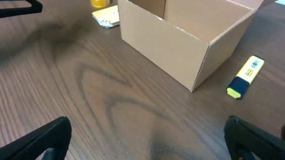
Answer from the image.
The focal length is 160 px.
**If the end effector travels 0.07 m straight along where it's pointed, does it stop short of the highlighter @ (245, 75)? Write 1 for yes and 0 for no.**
1

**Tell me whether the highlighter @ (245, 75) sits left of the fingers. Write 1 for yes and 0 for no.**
0

